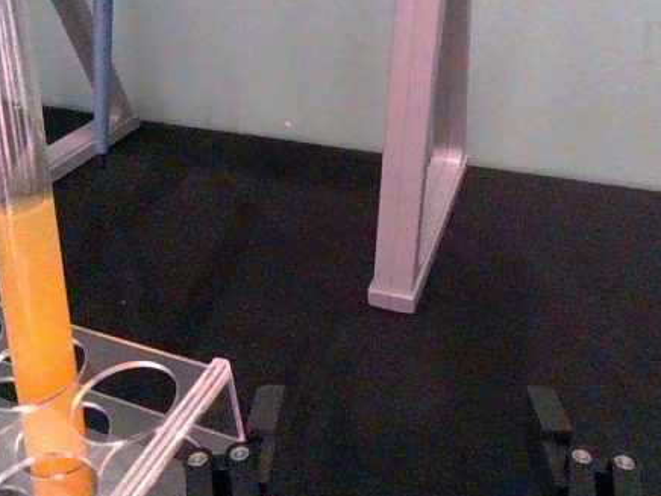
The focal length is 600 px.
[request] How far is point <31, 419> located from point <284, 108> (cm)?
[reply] Best guess: 33.7 centimeters.
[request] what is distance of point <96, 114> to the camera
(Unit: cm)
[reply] Looks like 31.9 centimeters.
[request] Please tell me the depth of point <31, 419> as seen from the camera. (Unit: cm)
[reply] Approximately 19.2 centimeters.
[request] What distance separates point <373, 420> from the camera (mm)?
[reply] Roughly 264 millimeters.
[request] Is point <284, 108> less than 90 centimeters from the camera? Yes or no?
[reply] Yes
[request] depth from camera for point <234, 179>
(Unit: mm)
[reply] About 438 millimeters.
